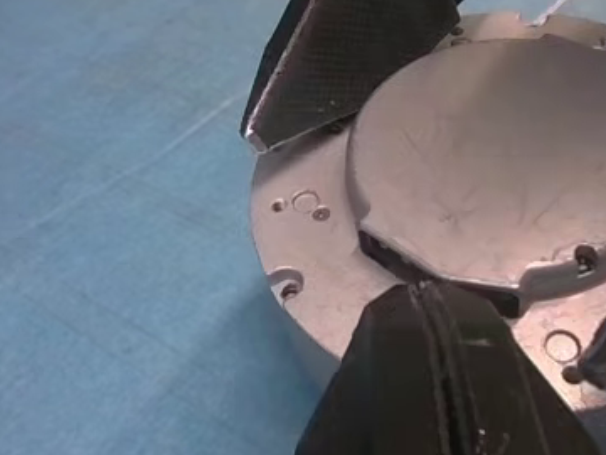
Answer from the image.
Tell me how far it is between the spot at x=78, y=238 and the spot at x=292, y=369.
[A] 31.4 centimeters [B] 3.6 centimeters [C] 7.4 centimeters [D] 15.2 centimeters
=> [C] 7.4 centimeters
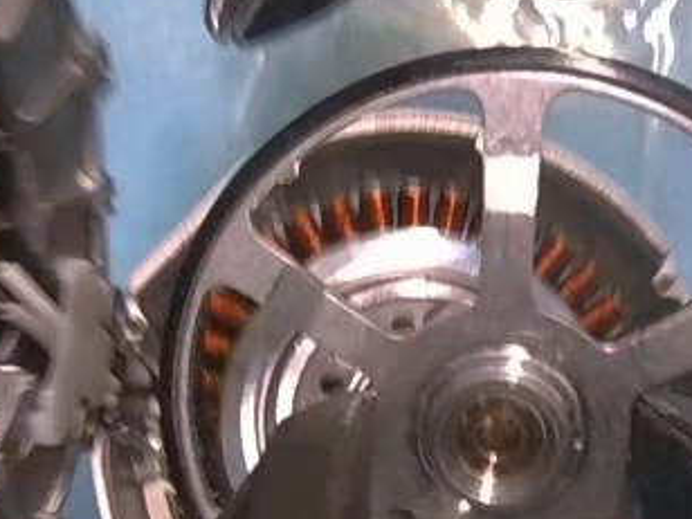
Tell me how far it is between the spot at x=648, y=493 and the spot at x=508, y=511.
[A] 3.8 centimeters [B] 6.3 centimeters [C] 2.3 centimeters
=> [C] 2.3 centimeters
